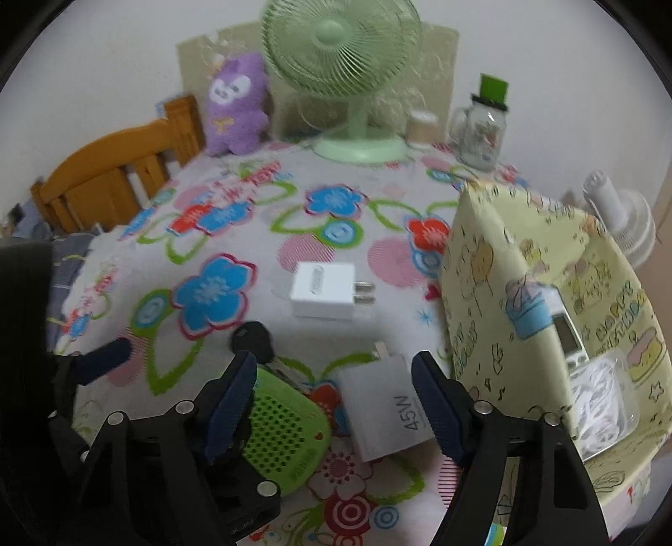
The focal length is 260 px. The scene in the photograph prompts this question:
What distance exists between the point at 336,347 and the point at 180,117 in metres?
0.577

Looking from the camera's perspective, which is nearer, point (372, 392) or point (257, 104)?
point (372, 392)

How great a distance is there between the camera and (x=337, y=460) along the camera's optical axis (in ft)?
0.426

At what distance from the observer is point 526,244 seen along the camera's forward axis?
16.2 cm

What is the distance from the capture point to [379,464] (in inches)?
5.01

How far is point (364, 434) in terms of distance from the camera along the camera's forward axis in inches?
4.71

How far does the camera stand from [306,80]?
0.857ft

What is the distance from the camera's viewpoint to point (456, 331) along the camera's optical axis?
0.514ft

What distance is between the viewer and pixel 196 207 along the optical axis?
307 mm

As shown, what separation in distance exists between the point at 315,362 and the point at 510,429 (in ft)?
0.436

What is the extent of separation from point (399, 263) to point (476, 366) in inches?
5.05

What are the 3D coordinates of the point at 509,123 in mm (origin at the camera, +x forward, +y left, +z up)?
(407, -410, 384)

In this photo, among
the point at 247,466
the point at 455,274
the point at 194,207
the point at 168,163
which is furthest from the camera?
the point at 168,163

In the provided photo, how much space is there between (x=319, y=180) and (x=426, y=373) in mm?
307

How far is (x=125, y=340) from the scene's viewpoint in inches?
5.47

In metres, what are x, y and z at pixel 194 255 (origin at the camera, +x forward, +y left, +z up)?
(0.245, 0.148, 0.034)

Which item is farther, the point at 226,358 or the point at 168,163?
the point at 168,163
